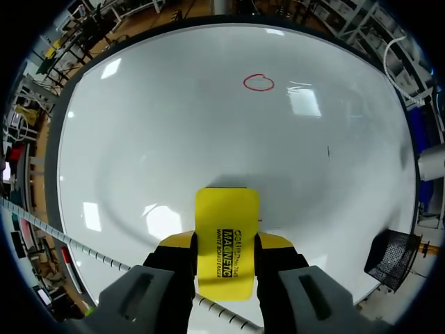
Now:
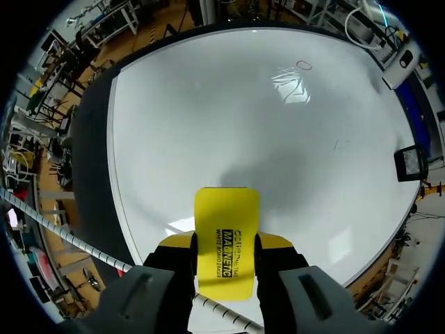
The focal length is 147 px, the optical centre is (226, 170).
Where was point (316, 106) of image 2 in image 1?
[236, 162]
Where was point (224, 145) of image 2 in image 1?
[107, 193]
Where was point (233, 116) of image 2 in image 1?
[119, 163]
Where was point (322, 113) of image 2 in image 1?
[245, 176]
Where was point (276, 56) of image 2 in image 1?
[216, 66]
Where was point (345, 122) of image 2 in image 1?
[291, 195]
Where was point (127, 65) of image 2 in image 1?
[89, 69]
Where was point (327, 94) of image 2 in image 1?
[277, 139]
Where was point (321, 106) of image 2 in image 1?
[249, 164]
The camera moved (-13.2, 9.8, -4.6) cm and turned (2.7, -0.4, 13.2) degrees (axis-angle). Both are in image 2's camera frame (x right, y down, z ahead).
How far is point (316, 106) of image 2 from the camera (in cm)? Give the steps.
In image 1: (236, 162)
Lens distortion: too large to triangulate
Depth ≈ 18.3 cm
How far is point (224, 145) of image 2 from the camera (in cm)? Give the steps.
In image 1: (107, 193)
Lens distortion: too large to triangulate
Depth ≈ 18.0 cm
